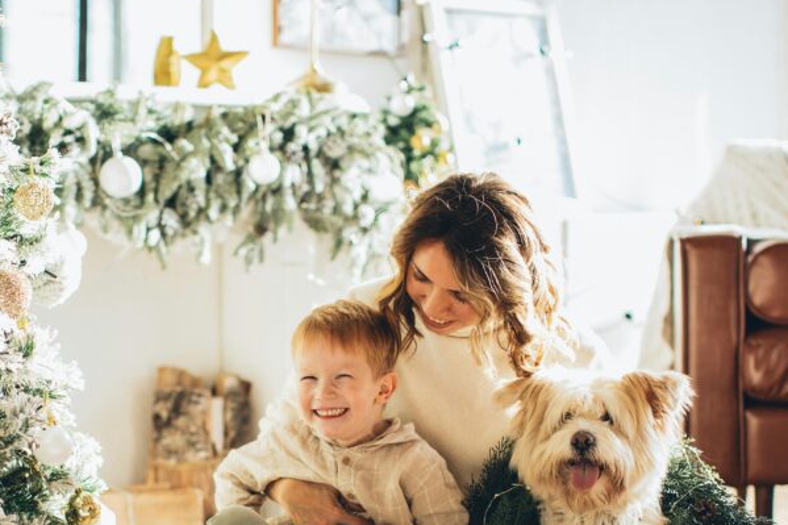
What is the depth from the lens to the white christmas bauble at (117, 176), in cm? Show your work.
Edges: (119, 153), (119, 200)
Actual size across the line of sight ≈ 10.3 cm
Size in the image = 200 - 153 = 47 px
Focal length ≈ 1350 px
Depth = focal length * actual size / size in the image = 1350 * 10.3 / 47 = 295.9 cm
